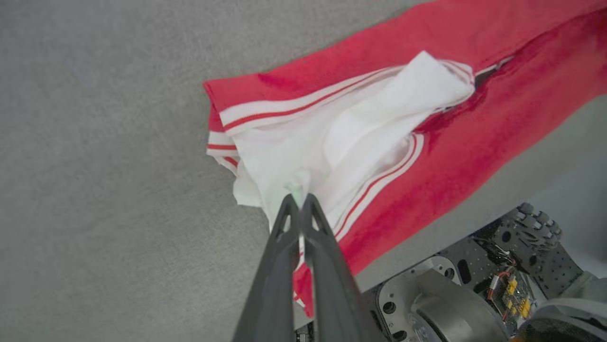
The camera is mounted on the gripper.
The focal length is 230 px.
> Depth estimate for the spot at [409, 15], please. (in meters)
roughly 0.193 m
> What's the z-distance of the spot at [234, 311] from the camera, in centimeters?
roughly 21.4 cm
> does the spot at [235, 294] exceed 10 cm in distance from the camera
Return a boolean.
true
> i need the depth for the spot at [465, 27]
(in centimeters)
roughly 19.8 cm
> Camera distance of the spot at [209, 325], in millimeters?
roughly 212 mm
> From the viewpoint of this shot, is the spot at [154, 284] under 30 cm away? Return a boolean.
true
